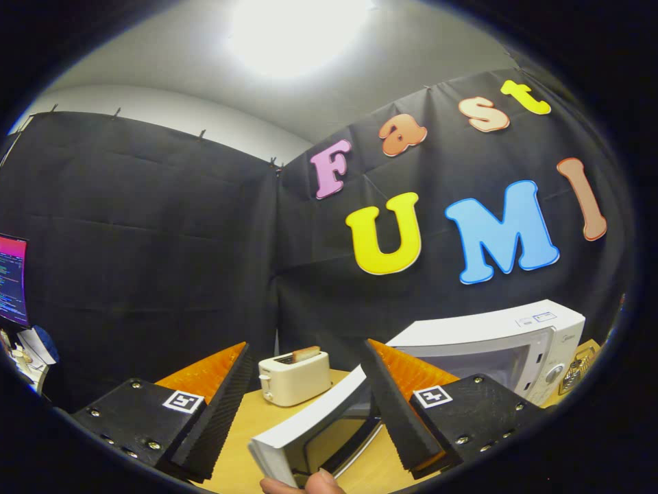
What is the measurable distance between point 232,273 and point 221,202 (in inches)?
16.15

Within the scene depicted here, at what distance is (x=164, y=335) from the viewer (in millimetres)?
626

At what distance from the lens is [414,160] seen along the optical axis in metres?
0.764

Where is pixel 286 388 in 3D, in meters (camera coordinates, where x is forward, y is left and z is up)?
(0.459, 0.098, -0.416)

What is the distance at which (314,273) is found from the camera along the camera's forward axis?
0.991 meters

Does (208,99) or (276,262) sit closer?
(276,262)

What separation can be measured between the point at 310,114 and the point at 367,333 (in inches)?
87.78

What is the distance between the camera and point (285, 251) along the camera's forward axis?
114.9 centimetres

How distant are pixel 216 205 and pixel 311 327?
31.41 inches

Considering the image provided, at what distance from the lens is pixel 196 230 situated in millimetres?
861

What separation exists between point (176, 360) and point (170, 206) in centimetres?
75.6

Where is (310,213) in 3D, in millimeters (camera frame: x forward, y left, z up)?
(1087, 87, 188)

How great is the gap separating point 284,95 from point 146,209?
5.651 ft

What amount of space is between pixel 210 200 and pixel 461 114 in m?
1.207

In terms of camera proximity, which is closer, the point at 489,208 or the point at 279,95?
the point at 489,208

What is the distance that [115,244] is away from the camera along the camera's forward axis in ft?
1.859

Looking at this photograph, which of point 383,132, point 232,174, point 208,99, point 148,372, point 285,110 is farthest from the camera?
point 285,110

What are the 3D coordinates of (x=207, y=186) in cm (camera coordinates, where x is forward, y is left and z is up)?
(95.4, 59.1, 35.3)

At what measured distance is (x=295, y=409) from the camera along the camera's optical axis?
1.489 feet

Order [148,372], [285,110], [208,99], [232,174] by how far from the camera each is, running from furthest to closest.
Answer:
[285,110], [208,99], [232,174], [148,372]

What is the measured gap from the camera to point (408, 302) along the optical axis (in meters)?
0.696

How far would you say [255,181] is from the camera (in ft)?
3.912

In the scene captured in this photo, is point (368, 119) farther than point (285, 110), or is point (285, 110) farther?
point (285, 110)
